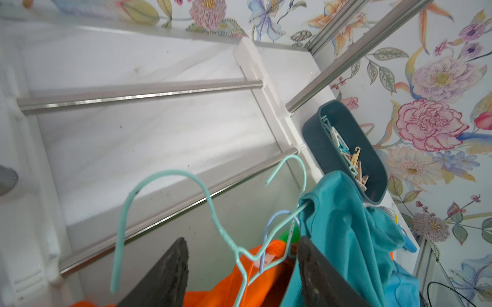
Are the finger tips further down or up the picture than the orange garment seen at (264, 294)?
up
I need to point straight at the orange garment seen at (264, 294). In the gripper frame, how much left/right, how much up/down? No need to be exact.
0.02 meters right, 0.09 meters down
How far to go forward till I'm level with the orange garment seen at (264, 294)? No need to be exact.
0.02 meters
